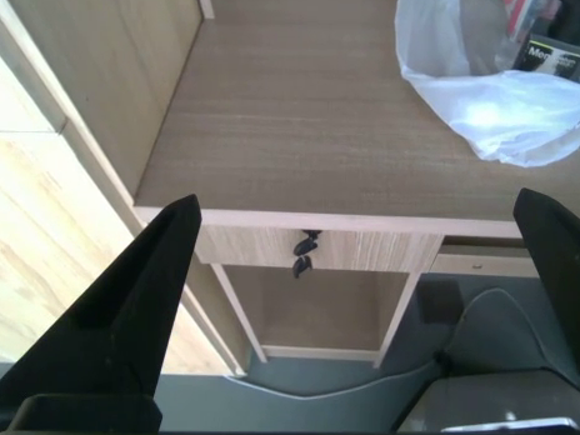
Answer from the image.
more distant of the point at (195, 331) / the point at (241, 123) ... The point at (195, 331)
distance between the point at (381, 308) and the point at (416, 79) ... 21 inches
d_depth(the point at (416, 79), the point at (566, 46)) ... 3 inches
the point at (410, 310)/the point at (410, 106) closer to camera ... The point at (410, 106)
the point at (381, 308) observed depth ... 34 inches
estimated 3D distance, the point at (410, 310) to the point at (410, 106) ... 27 inches
